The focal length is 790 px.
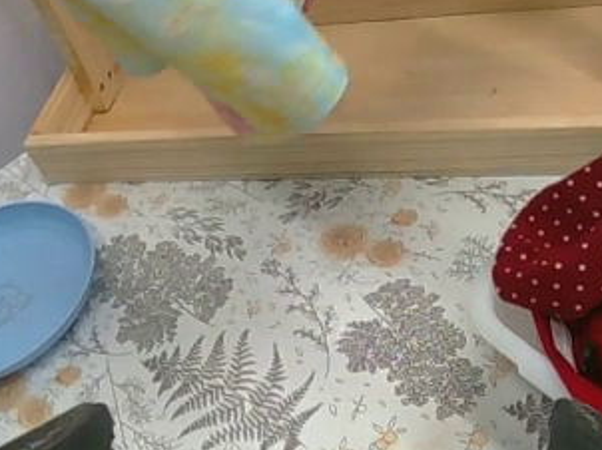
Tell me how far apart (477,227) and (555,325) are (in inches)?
7.32

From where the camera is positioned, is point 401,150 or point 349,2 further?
point 349,2

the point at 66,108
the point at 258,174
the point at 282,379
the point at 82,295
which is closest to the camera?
the point at 282,379

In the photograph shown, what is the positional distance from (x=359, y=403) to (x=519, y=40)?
0.403m

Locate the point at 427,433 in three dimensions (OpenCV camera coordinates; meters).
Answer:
(0.087, 0.142, 0.519)

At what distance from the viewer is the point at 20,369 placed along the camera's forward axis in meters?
0.651

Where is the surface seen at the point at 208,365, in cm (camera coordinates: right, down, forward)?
(-7.2, 11.0, 60.5)

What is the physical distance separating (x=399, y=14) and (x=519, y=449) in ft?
1.618

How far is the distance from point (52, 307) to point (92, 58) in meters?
0.283

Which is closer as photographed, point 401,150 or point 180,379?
point 180,379

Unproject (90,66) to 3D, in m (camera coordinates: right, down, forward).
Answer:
(-0.212, -0.158, 0.829)

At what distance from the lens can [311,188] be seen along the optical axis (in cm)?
70.7

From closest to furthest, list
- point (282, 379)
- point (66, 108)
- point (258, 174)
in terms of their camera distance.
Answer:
point (282, 379) → point (258, 174) → point (66, 108)

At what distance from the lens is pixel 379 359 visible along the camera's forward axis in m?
0.568

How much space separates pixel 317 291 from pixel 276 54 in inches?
12.39

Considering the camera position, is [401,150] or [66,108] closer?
[401,150]

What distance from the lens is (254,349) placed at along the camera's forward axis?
605mm

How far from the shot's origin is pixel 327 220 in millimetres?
676

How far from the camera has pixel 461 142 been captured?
641 millimetres

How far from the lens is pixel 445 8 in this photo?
31.91 inches

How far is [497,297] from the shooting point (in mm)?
460

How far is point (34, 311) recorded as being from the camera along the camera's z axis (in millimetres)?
684

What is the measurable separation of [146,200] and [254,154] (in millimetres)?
119
